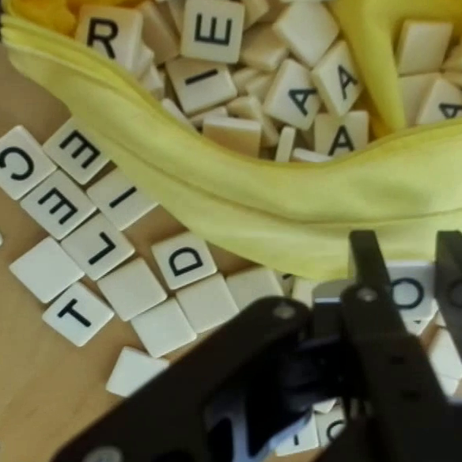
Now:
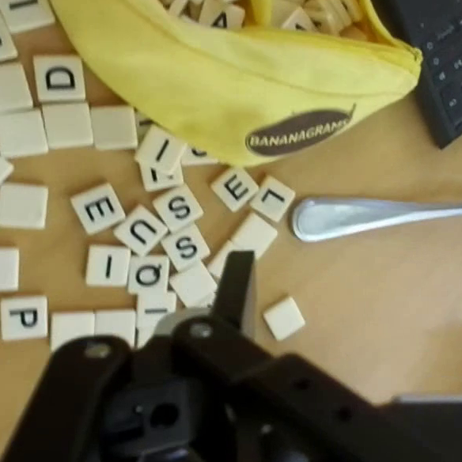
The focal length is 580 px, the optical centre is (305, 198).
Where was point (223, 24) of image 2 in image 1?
[345, 141]
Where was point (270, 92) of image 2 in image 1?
[428, 227]
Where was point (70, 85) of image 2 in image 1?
[196, 263]
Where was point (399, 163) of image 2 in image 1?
out of view
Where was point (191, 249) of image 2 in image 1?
hidden
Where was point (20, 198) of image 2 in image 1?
hidden
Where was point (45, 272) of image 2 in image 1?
hidden
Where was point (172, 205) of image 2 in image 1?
hidden
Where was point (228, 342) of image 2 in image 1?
on the gripper
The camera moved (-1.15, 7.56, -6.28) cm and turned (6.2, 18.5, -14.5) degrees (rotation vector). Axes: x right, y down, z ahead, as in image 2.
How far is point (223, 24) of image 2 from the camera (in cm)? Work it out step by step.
Match in image 1: (345, 141)
Lens distortion: small
Corrected for the turn = (345, 141) rotated by (-6.2, -18.5, 14.5) degrees = (162, 191)
Parallax in y = 191 - 24 = 167 px
Pixels from centre = 191 - 198 = -7 px
Depth = (focal length * move down - pixels from centre * move ahead) / parallax = (580 * 7.56 - (-7) * (-6.28)) / 167 = (4384.8 - 43.96) / 167 = 4340.84 / 167 = 26.0 cm
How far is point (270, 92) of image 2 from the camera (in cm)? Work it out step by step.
Match in image 1: (428, 227)
Lens distortion: small
Corrected for the turn = (428, 227) rotated by (-6.2, -18.5, 14.5) degrees = (222, 296)
Parallax in y = 296 - 92 = 204 px
Pixels from centre = 296 - 198 = 98 px
Depth = (focal length * move down - pixels from centre * move ahead) / parallax = (580 * 7.56 - 98 * (-6.28)) / 204 = (4384.8 - (-615.44)) / 204 = 5000.24 / 204 = 24.5 cm
